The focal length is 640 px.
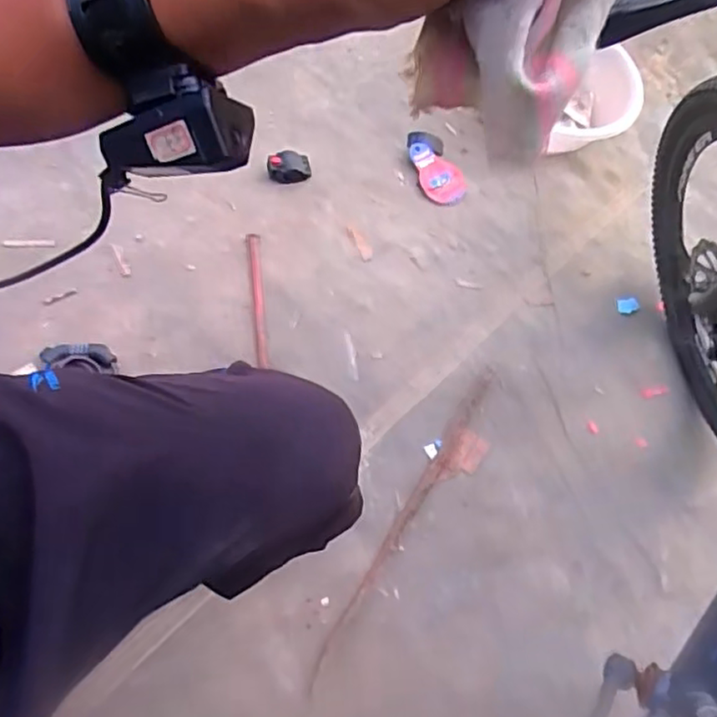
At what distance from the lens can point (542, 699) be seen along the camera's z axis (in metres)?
0.803

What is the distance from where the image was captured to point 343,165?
1107 millimetres

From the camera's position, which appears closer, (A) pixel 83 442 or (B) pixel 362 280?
(A) pixel 83 442

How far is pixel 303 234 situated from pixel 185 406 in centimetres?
67.2

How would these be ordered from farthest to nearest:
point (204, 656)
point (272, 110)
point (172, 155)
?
point (272, 110), point (204, 656), point (172, 155)

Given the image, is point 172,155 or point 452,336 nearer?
point 172,155

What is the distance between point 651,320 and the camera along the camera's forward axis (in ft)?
3.517

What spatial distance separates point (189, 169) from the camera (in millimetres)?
302

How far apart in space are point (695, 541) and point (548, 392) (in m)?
0.338

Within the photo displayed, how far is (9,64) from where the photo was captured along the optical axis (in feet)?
0.870

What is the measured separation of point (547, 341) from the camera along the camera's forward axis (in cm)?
104.7

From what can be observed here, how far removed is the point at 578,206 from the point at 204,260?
67.2 centimetres

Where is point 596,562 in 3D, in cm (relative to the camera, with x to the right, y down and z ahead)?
(33.8, 28.9, 90.9)

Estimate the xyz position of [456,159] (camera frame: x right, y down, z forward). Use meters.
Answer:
(0.180, -0.367, 1.180)

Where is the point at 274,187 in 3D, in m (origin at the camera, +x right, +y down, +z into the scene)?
(-0.141, -0.286, 1.074)

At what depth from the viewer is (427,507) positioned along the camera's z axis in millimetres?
899

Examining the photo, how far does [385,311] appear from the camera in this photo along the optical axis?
1.017m

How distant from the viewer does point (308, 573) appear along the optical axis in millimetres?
832

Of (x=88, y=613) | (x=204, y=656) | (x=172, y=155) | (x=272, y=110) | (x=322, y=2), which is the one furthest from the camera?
(x=272, y=110)

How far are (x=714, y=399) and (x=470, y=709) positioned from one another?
58.1 cm

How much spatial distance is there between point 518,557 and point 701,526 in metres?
0.300

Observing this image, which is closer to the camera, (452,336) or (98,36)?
(98,36)

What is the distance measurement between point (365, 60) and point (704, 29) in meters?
0.799
